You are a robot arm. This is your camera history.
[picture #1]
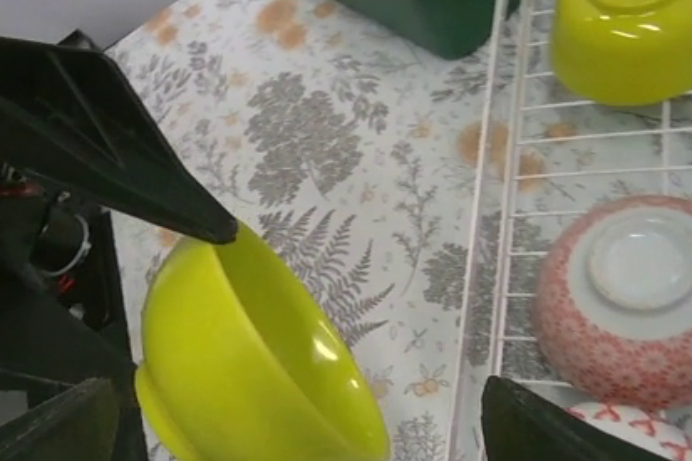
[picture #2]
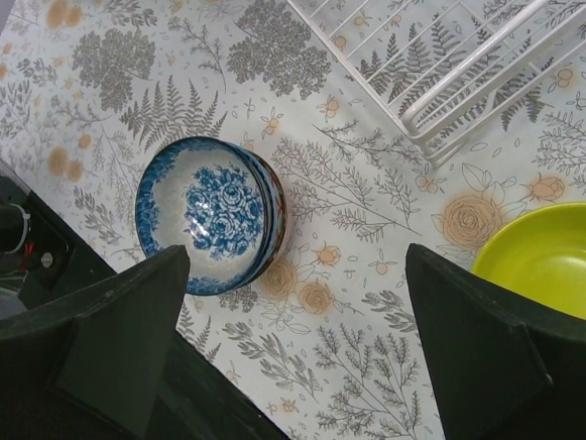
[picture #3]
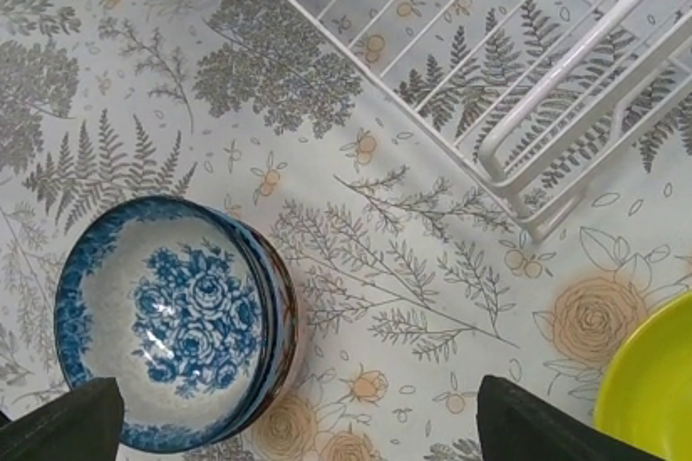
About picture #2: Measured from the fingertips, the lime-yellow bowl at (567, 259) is 7.5 inches away.
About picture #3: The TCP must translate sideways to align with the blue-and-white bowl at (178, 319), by 2.6 inches to the left.
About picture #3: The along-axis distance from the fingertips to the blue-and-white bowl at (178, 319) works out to 5.5 inches.
